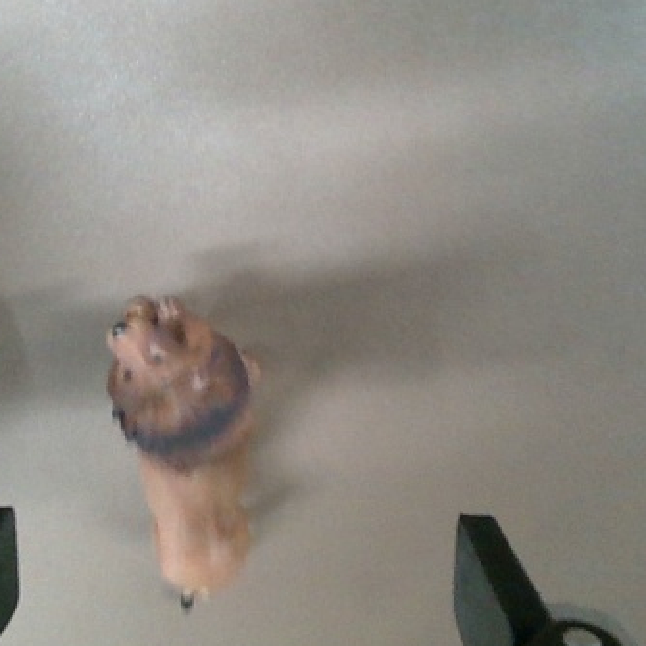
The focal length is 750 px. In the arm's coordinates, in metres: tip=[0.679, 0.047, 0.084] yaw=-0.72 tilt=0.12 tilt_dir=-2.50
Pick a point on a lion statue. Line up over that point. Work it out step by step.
Lion statue: at (179, 464)
Going straight down, the gripper lands at: (252, 462)
Offset right in the picture ≈ -0.015 m
Offset up in the picture ≈ 0.013 m
Picture right, in the arm's axes = (cos(yaw), sin(yaw)) = (cos(-0.72), sin(-0.72)) = (0.752, -0.659)
Picture up, in the arm's axes = (-sin(yaw), cos(yaw)) = (0.659, 0.752)
Move = offset right × picture right + offset up × picture up = -0.015 × (0.752, -0.659) + 0.013 × (0.659, 0.752) = (-0.003, 0.020) m
Target = tip + move = (0.679, 0.047) + (-0.003, 0.020) = (0.676, 0.067) m
Distance to move = √((-0.003)² + 0.020²) = 0.02022 m
Lined up before the move (within 0.02 m)? 0.02022 ≥ 0.02, so no
